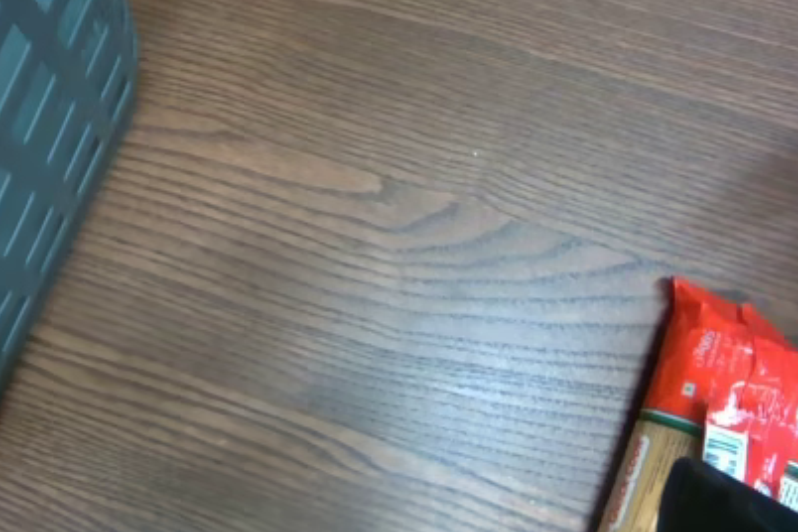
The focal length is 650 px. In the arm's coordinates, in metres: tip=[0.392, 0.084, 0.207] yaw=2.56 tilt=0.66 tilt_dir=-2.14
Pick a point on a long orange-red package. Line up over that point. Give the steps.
Long orange-red package: pixel (733, 370)
Where the gripper would land: (310, 432)
Offset right in the image ≈ 0.181 m
Offset up in the image ≈ 0.029 m
Image right, in the arm's axes = (cos(yaw), sin(yaw)) = (cos(2.56), sin(2.56)) = (-0.836, 0.549)
Image up, in the arm's axes = (-sin(yaw), cos(yaw)) = (-0.549, -0.836)
Move = offset right * image right + offset up * image up = 0.181 * (-0.836, 0.549) + 0.029 * (-0.549, -0.836) = (-0.167, 0.075) m
Target = tip + move = (0.392, 0.084) + (-0.167, 0.075) = (0.225, 0.159) m
Length of the move = sqrt((-0.167)^2 + 0.075^2) = 0.183 m
Already lined up (within 0.02 m)? 0.183 >= 0.02, so no
